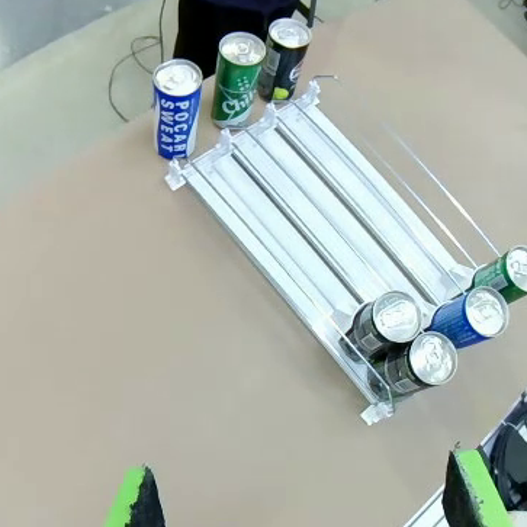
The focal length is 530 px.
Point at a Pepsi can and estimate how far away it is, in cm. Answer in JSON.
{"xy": [474, 317], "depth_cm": 48.5}
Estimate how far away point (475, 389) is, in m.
0.623
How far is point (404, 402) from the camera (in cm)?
60.2
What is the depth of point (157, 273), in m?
0.587
